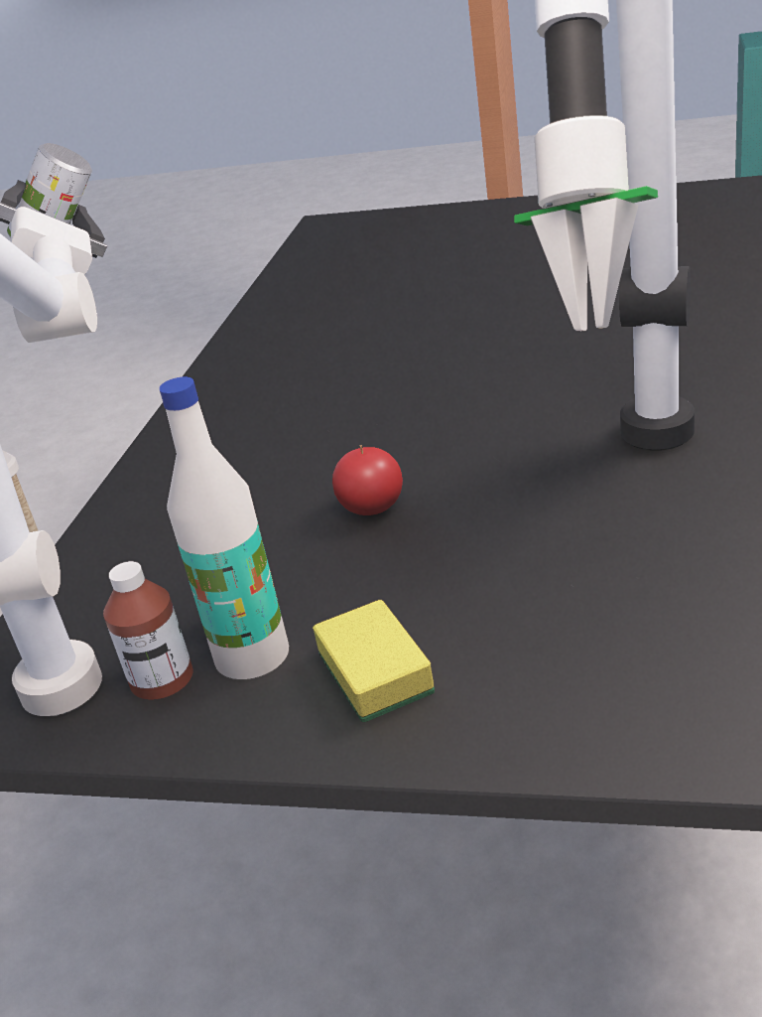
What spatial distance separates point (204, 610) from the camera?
101.1 centimetres

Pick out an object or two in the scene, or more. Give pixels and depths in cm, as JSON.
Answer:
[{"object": "can", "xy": [56, 183], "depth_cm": 128.4}, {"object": "bottle", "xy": [146, 634], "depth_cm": 100.0}]

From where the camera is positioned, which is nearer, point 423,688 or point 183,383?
point 183,383

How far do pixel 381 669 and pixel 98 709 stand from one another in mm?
287

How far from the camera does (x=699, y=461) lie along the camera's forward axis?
125.0 centimetres

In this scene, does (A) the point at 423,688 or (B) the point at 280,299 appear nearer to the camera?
(A) the point at 423,688

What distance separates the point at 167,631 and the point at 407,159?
4.501m

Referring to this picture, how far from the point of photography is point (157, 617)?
100.0 centimetres

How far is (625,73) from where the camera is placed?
1.036 metres

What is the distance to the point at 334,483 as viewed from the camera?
4.057 feet

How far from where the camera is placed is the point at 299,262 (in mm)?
2041

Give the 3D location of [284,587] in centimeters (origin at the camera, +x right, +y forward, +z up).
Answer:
(-10.5, 116.4, -8.5)

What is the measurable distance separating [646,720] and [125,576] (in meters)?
0.483

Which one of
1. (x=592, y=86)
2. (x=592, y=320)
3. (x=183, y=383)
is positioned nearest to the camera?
(x=592, y=86)

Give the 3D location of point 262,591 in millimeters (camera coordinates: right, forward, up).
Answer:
(-111, 1010, -78)

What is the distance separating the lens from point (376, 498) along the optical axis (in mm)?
1218

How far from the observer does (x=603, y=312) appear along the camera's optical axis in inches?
30.42

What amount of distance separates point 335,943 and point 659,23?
4.200 feet
